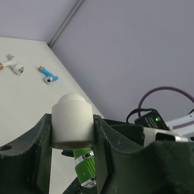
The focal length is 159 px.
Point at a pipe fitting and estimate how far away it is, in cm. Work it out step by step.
Position in the image: (72, 121)
Opposite edges: (71, 93), (73, 148)
Apparent size = √((73 - 71)² + (148 - 93)²) = 55 px
True size ≈ 4.7 cm
Depth = focal length × true size / apparent size = 159 × 4.7 / 55 = 13.6 cm
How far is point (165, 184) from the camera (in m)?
0.033
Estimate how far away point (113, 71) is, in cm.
86.9
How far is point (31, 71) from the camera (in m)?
0.732
